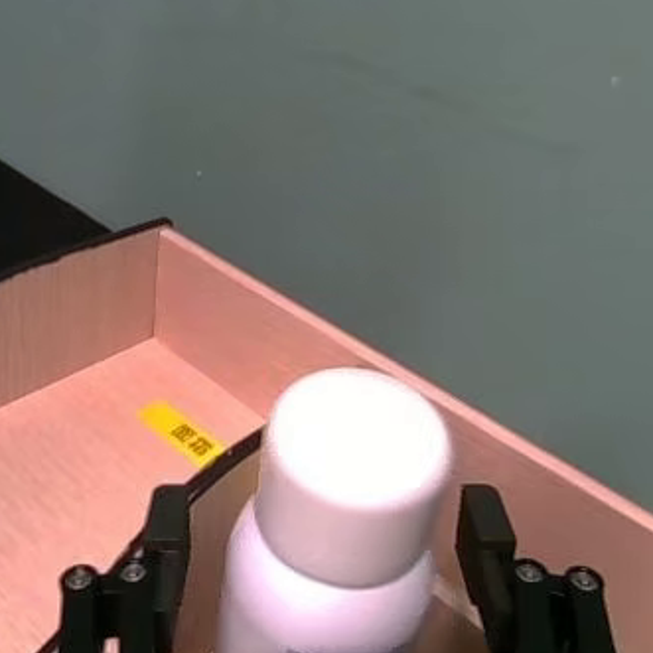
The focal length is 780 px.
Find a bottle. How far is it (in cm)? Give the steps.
Pixel: (326, 563)
Endpoints: (239, 518), (426, 547)
Span in pixels = sqrt((426 - 239)**2 + (547 - 518)**2) = 189 px
True span ~ 3.7 cm
Distance from the camera = focal length * true span / span in pixels = 780 * 3.7 / 189 = 15.3 cm
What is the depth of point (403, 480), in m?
0.14
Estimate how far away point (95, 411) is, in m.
0.29
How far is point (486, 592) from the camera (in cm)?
14.2
